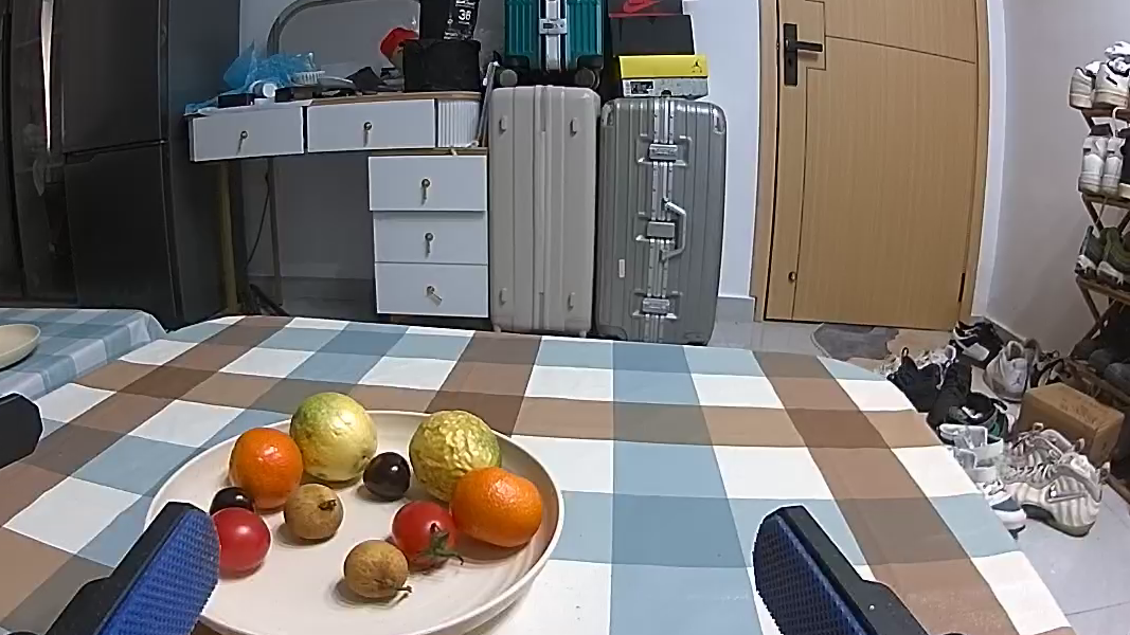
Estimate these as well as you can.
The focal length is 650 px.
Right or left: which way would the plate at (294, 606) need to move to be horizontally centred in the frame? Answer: right
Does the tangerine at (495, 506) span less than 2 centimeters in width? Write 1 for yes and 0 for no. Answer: 0
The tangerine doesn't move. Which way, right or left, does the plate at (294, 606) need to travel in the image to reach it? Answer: right
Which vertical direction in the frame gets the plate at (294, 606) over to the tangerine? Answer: up
